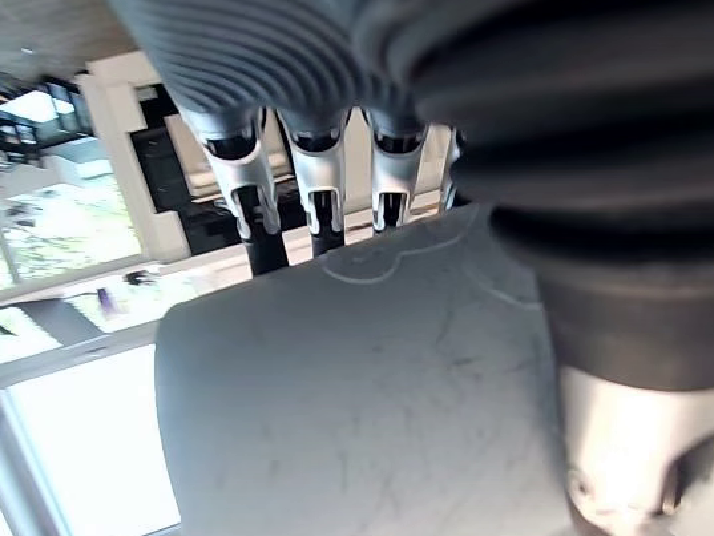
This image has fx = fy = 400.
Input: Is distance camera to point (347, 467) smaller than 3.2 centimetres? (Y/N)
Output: N
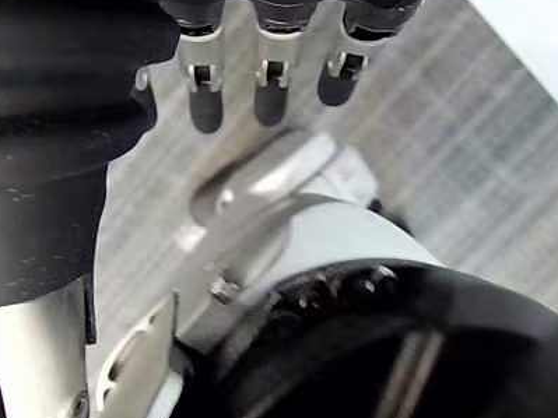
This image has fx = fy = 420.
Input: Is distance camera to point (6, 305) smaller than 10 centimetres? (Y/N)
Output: Y
